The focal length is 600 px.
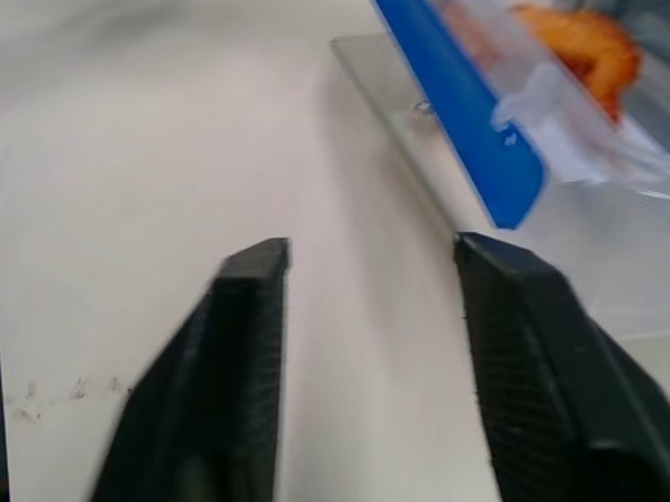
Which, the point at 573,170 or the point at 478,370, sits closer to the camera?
the point at 478,370

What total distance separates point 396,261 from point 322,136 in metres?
0.083

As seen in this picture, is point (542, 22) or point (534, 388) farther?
point (542, 22)

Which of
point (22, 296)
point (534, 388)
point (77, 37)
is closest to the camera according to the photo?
point (534, 388)

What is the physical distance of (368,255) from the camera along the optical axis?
0.761 ft

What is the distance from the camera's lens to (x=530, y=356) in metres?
0.067

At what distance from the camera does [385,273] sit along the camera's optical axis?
0.226m

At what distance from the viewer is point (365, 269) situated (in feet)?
0.744

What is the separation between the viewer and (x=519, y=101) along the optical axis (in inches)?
6.57

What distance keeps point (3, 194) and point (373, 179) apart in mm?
155

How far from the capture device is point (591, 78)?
0.244 m

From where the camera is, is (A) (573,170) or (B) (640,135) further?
(B) (640,135)

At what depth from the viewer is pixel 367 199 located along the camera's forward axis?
0.253 metres

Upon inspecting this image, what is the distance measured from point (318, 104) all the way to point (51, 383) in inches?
7.02

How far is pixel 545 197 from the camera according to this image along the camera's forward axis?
0.500ft

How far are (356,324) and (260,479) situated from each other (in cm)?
13.6

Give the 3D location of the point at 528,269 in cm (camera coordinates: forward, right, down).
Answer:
(7.7, 2.5, 0.2)

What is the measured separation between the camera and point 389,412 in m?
0.182

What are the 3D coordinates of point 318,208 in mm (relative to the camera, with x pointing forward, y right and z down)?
(249, -7, -18)

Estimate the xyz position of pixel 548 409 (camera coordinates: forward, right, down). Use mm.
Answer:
(63, 22, 16)

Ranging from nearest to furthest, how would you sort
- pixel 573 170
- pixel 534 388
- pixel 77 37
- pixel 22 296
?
pixel 534 388 → pixel 573 170 → pixel 22 296 → pixel 77 37

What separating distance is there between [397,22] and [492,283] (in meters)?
0.189

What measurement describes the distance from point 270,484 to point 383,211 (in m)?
0.177
